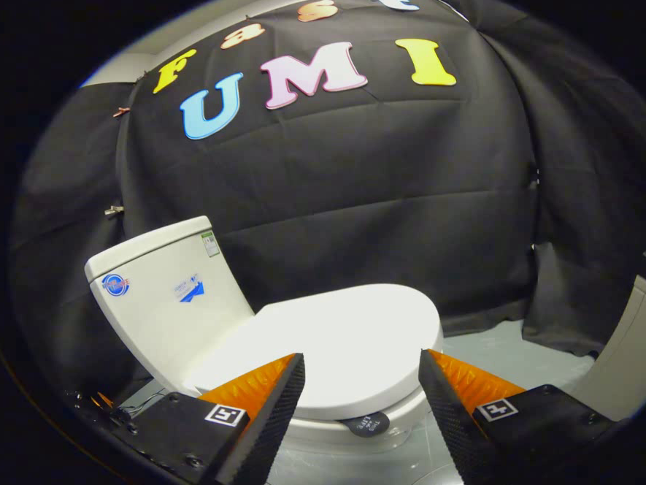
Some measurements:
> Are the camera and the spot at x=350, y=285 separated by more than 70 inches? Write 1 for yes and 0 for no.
0
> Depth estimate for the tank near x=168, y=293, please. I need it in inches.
15.9 inches.
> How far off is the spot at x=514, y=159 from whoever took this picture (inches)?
Roughly 22.9 inches from the viewpoint.
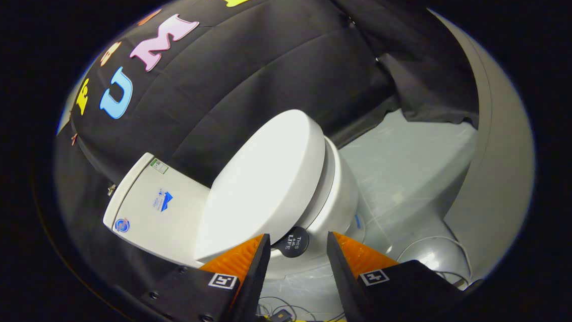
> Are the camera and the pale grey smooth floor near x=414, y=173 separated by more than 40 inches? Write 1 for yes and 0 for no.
0
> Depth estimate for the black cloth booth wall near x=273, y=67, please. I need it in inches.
23.1 inches.
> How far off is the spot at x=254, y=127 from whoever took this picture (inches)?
Roughly 28.9 inches from the viewpoint.
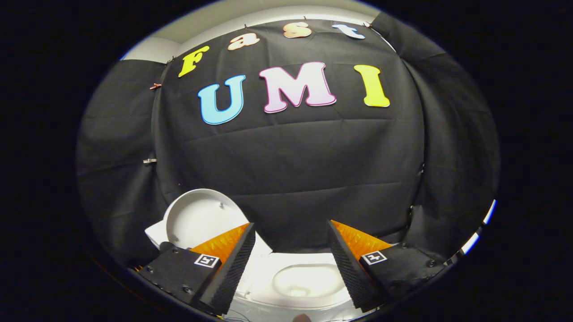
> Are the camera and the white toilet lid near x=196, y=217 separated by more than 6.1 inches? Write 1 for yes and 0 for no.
1
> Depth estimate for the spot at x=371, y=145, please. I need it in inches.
25.5 inches.
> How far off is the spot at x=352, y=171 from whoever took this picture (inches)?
Roughly 27.0 inches from the viewpoint.
